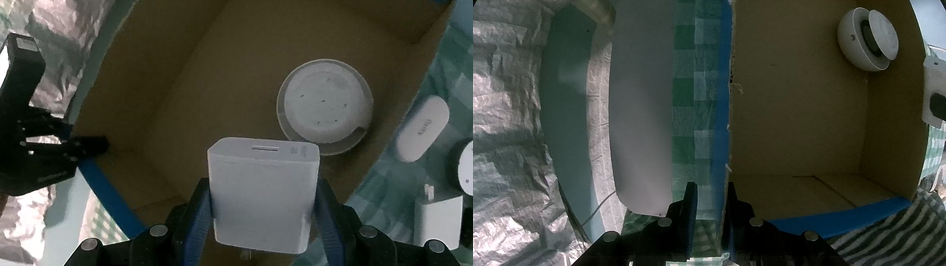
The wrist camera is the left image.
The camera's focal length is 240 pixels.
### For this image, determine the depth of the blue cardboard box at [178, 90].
0.284 m.

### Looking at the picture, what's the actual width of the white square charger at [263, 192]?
0.048 m.

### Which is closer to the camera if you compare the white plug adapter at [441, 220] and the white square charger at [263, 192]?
The white square charger.

